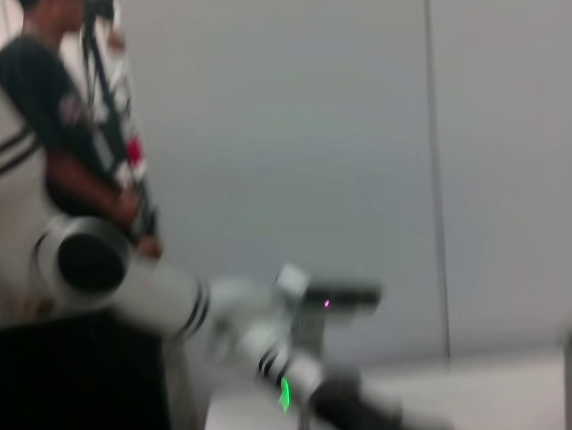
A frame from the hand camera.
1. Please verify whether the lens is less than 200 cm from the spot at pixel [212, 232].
yes
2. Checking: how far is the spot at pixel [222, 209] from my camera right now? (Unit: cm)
88.5
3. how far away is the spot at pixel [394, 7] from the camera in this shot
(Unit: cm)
78.9
